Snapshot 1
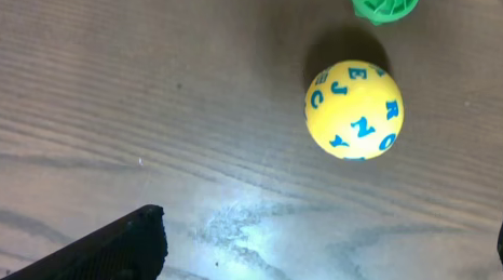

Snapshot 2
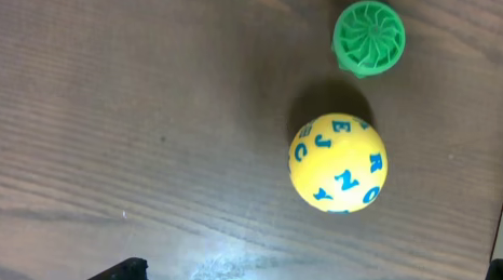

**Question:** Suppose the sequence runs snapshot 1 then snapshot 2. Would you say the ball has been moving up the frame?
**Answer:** no

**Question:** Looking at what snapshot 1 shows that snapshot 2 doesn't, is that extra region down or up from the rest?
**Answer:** down

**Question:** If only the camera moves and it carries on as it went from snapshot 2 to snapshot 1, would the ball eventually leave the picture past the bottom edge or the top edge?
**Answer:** the top edge

